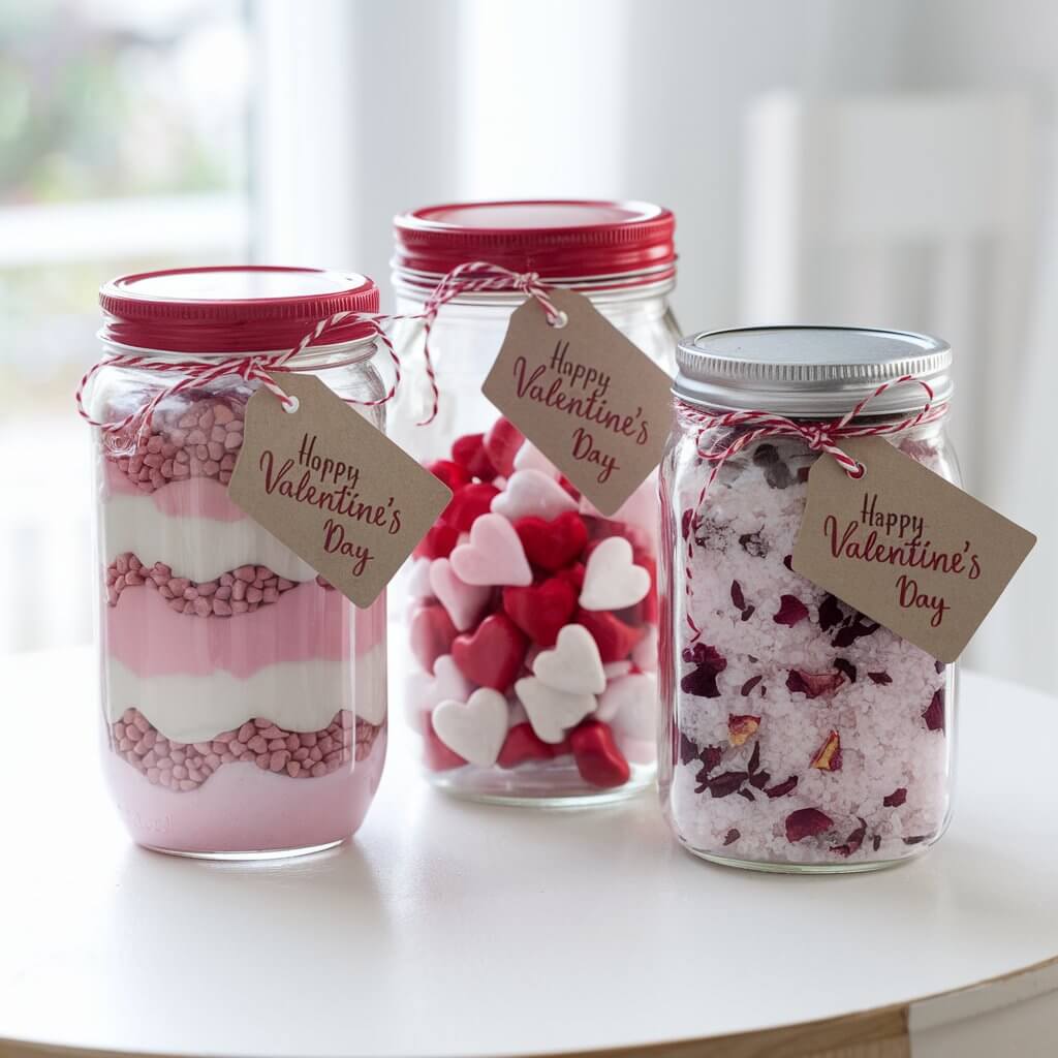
Please, the length of the white candy heart at (532, 496)?

It's 2.8 cm long.

Please, the length of the silver metal lid at (809, 370)?

It's 8.5 cm long.

Please, the length of the red metal lid at (232, 307)?

It's 8.6 cm long.

the depth at the white candy heart at (532, 496)?

That's 82.4 cm.

Let me know the depth of the red metal lid at (232, 307).

About 75.0 cm from the camera.

Along the viewing direction, how far away is the silver metal lid at (809, 370)?

The depth is 74.1 cm.

